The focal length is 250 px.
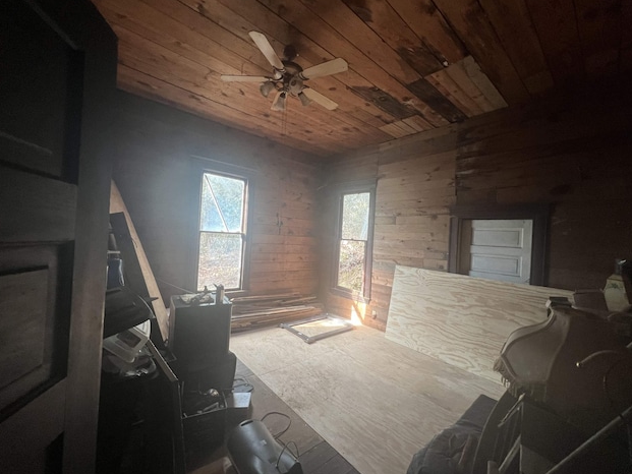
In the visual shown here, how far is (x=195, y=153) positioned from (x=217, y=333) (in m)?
2.44

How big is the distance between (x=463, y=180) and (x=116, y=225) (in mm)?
3753

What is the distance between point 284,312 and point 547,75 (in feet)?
13.6

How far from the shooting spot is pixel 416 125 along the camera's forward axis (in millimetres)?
3370

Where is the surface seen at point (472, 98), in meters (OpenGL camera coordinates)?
(1.66, 1.46, -2.65)

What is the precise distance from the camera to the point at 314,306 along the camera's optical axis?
14.9 ft

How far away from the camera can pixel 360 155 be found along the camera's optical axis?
14.2 feet

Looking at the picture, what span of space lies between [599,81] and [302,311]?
4361mm

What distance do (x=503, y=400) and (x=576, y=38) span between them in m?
2.50

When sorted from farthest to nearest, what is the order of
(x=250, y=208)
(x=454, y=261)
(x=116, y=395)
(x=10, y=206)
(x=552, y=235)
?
(x=250, y=208)
(x=454, y=261)
(x=552, y=235)
(x=116, y=395)
(x=10, y=206)

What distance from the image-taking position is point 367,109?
3.01m

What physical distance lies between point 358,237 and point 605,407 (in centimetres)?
372

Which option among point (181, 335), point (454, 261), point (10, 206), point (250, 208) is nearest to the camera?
point (10, 206)

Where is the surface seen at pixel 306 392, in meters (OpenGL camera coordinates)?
(-0.08, -1.38, -2.27)

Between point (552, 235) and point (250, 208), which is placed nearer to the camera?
point (552, 235)

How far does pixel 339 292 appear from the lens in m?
4.54

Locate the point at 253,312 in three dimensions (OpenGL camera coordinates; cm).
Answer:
(-93, -114, -386)

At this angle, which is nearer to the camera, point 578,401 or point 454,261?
point 578,401

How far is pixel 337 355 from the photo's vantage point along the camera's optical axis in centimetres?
298

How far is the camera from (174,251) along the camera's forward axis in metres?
3.32

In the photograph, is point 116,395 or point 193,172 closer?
point 116,395

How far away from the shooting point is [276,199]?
14.0 feet

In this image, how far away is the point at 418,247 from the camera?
3518 millimetres
